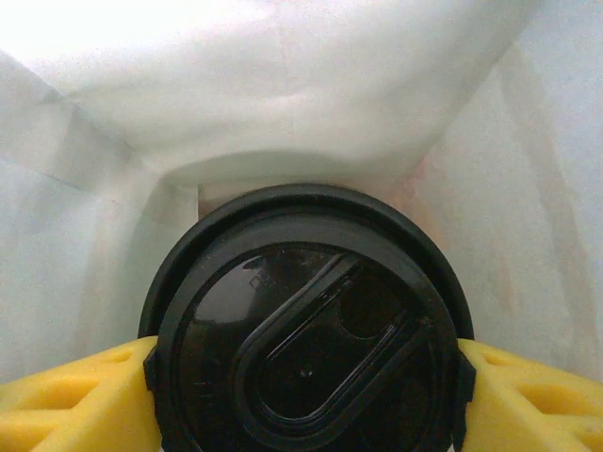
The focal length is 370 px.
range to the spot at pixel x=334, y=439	8 centimetres
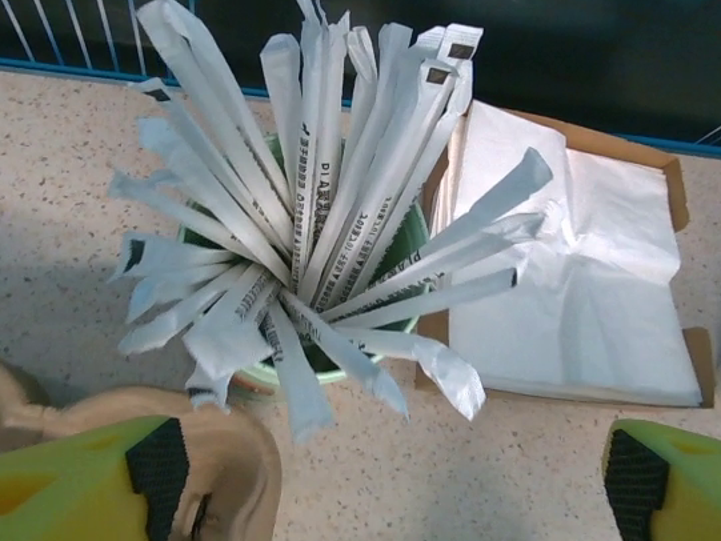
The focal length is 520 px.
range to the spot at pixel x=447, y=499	35 centimetres
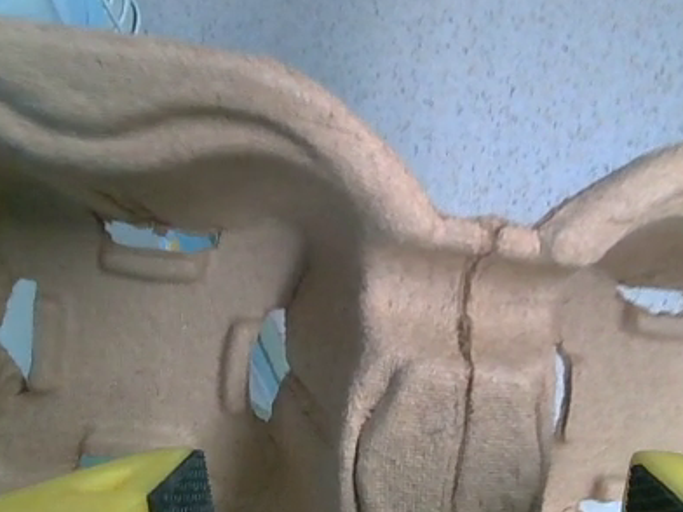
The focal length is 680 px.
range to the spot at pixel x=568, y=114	50 centimetres
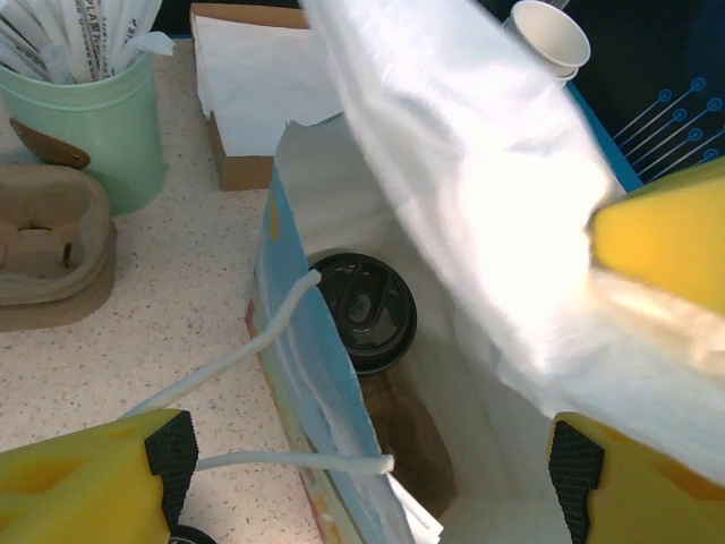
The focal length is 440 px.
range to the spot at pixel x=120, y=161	35 centimetres
